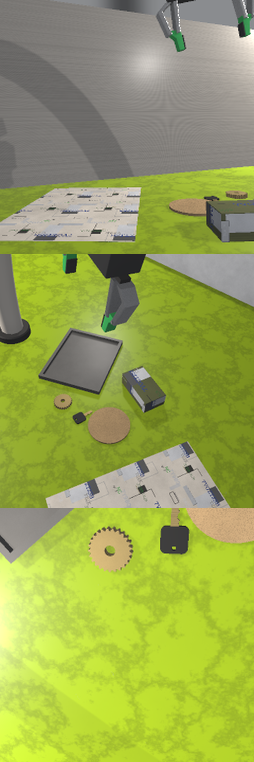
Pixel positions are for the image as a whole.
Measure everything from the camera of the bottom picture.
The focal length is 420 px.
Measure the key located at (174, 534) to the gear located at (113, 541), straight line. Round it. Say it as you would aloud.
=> Five centimetres
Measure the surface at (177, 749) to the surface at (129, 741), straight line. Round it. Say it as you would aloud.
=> Six centimetres
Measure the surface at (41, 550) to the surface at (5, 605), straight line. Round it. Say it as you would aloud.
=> Eight centimetres
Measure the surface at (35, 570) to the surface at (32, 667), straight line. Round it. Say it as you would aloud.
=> Twelve centimetres
